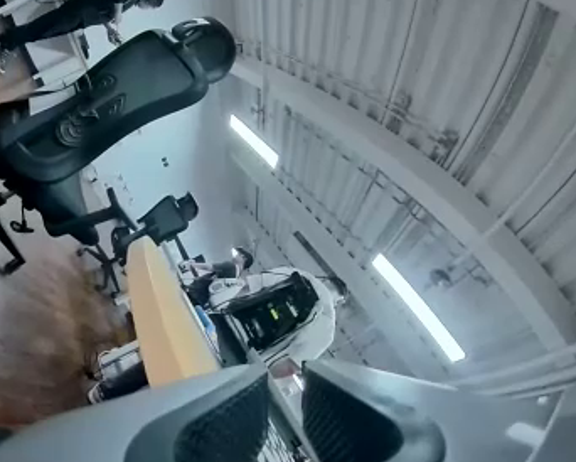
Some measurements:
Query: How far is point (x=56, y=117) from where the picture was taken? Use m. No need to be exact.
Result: 0.51m.
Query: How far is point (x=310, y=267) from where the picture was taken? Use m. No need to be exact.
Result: 4.48m.
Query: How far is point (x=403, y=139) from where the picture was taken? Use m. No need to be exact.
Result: 2.31m.
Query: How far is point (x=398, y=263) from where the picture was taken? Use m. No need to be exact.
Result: 3.04m.
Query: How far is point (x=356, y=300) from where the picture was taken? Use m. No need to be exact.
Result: 3.82m.
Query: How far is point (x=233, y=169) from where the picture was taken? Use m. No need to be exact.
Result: 5.07m.
